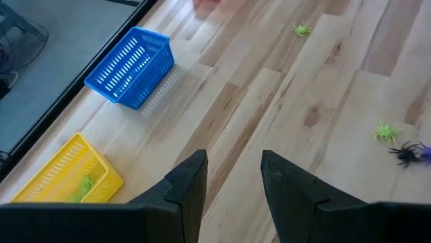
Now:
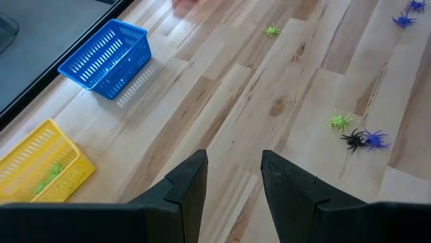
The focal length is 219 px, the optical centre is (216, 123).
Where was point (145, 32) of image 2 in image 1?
[167, 39]
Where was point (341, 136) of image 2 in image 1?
[390, 150]
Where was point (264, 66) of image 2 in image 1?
[295, 70]
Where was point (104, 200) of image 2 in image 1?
hidden
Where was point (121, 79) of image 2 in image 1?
[145, 89]
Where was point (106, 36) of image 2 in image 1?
[129, 45]
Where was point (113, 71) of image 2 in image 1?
[137, 81]
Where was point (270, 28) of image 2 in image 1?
[300, 27]
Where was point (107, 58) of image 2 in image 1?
[130, 66]
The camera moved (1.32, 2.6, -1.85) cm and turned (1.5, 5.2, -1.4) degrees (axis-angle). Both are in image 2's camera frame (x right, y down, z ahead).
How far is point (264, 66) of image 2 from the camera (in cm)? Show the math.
In image 1: (295, 70)
Lens distortion: small
Corrected for the turn = (295, 70) rotated by (-1.5, -5.2, 1.4) degrees = (274, 79)
Shift in y = 79 - 66 = 13 px
Pixels from centre = 79 - 123 = -44 px
Depth = (focal length · move down - pixels from centre · move ahead) / shift = (219 · 2.6 - (-44) · (-1.85)) / 13 = (569.4 - 81.4) / 13 = 488 / 13 = 37.5 cm
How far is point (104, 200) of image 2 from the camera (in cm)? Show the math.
In image 1: hidden, so can't triangulate
Depth by eye ≈ 32.5 cm
